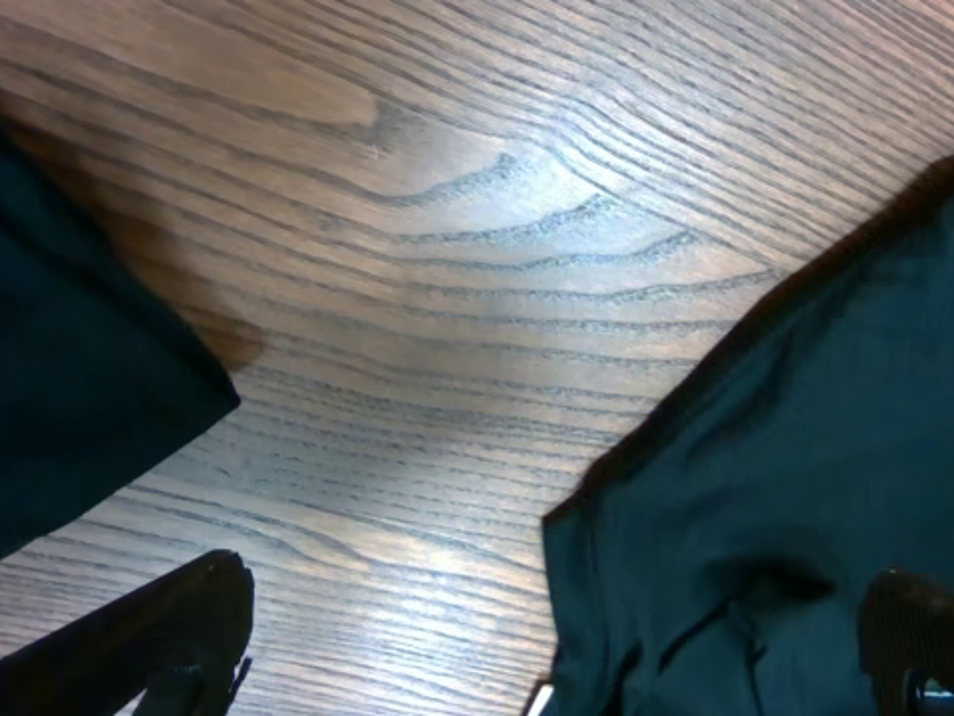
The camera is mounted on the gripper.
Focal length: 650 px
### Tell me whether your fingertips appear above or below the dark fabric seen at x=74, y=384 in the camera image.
In the camera image, the fingertips are below the dark fabric seen at x=74, y=384.

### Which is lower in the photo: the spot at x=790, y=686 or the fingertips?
The spot at x=790, y=686 is lower in the photo.

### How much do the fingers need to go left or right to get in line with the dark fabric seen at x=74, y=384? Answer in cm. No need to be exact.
12 centimeters left to line up with the dark fabric seen at x=74, y=384.

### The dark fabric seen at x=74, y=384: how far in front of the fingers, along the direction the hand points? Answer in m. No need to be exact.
Estimated 0.06 meters.

